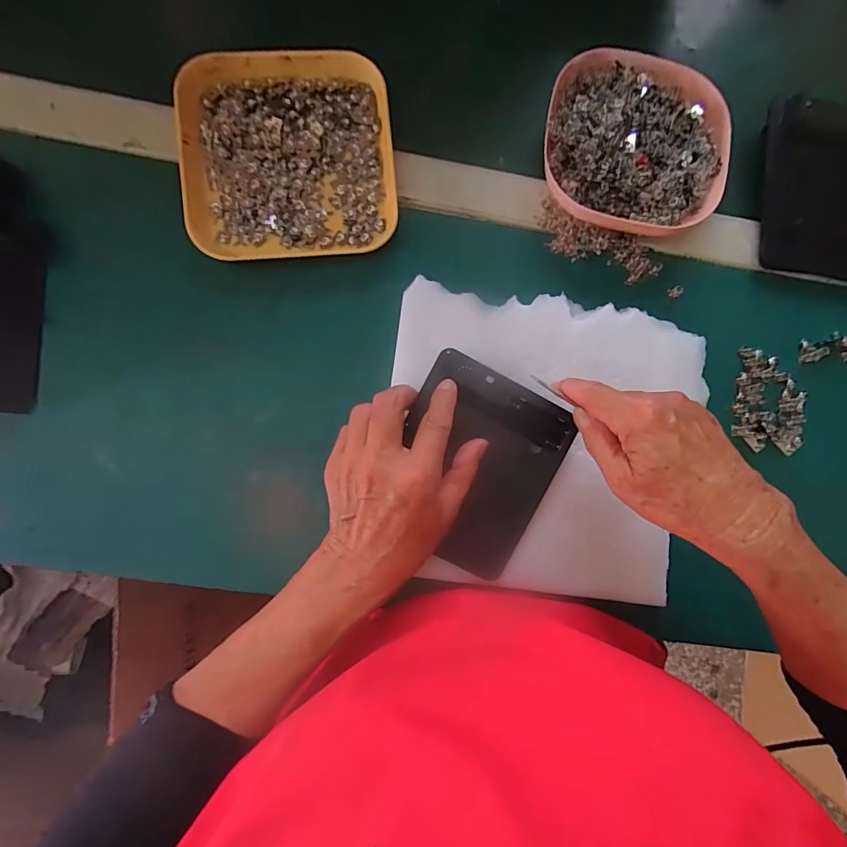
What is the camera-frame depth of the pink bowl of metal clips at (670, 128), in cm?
33.2
